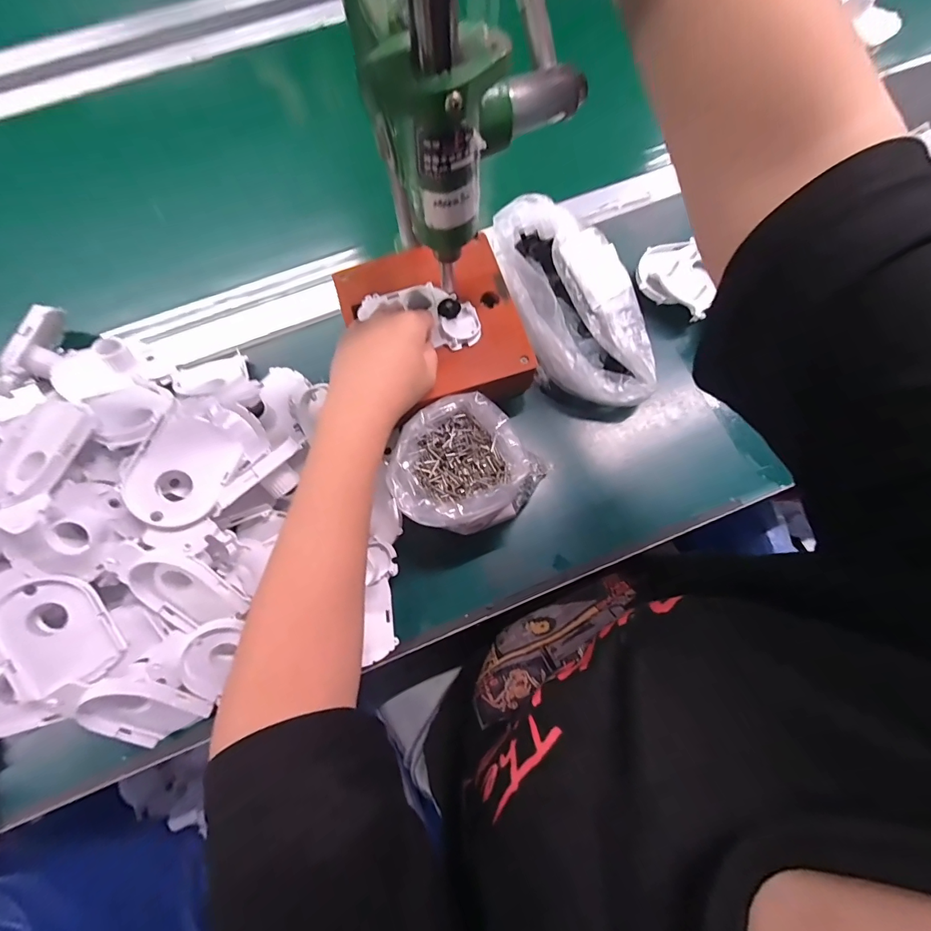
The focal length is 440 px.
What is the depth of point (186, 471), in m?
0.333
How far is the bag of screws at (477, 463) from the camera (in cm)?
37.2
